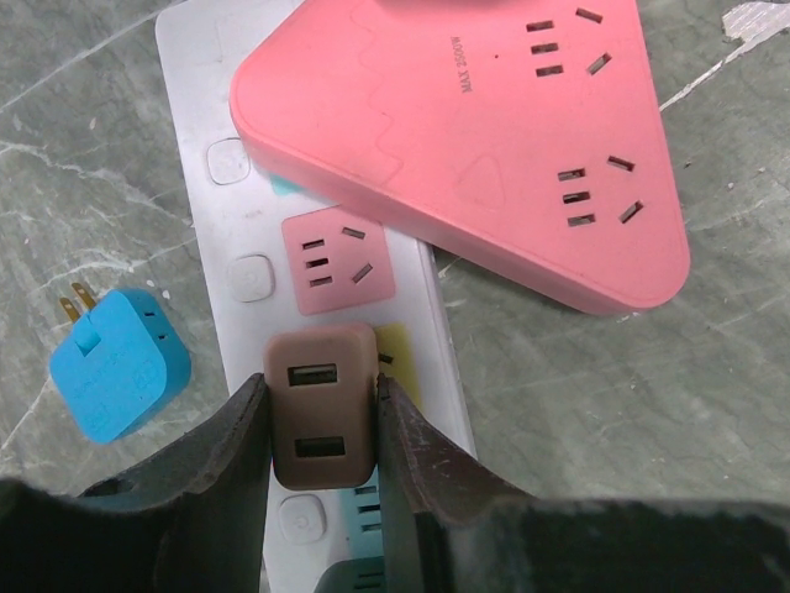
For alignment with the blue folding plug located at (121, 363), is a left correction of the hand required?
yes

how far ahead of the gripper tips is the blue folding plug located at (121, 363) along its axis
about 0.048 metres

